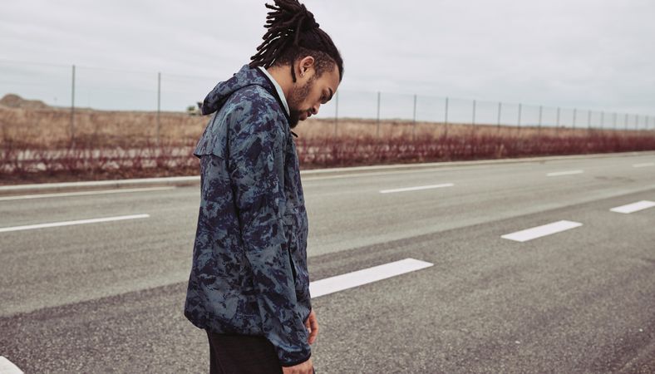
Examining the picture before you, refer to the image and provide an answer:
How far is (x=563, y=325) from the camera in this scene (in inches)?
177

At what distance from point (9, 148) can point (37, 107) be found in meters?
43.1

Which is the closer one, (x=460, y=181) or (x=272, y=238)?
(x=272, y=238)

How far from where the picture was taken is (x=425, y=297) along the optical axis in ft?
16.7

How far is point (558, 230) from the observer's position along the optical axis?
27.6 ft

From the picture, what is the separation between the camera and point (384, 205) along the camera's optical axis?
1025 cm

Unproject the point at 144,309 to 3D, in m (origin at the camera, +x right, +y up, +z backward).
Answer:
(-1.50, -1.00, -4.53)

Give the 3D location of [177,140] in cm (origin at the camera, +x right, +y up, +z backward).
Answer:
(-529, 166, -1953)

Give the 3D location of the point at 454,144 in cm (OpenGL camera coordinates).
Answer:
(520, 175, -2270)

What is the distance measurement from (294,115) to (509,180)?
14.3 metres

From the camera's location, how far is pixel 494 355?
3.88 metres

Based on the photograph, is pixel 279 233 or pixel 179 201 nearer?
pixel 279 233

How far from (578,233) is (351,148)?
10716mm

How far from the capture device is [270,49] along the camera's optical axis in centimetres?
187

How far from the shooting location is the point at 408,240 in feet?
24.2

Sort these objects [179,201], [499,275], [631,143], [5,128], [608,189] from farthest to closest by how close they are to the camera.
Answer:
1. [631,143]
2. [5,128]
3. [608,189]
4. [179,201]
5. [499,275]

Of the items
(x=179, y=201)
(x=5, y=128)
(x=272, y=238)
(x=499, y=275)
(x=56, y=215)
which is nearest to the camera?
(x=272, y=238)

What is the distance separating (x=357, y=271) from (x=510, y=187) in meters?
8.84

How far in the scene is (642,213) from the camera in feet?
34.3

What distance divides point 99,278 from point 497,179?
12.5 metres

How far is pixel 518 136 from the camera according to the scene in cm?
2969

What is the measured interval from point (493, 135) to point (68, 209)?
2133cm

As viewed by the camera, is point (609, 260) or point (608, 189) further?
point (608, 189)
